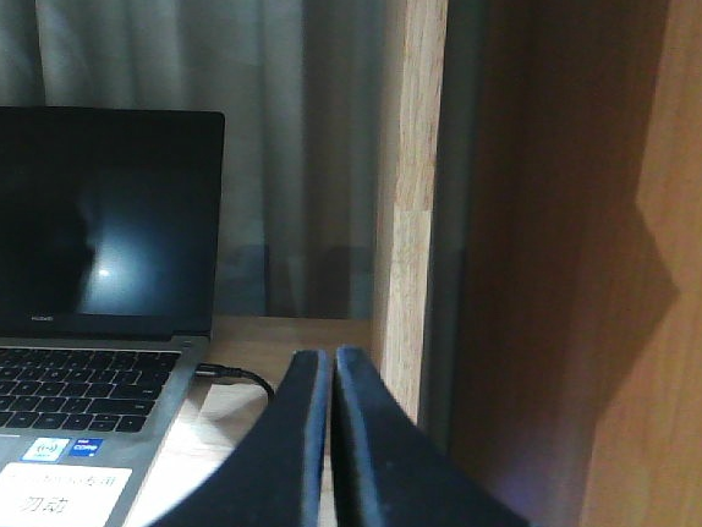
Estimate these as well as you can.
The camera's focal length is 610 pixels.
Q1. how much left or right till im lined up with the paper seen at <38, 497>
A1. Should be 6.7 inches to the left.

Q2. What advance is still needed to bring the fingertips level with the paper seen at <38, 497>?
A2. 7.4 inches in the pointing direction.

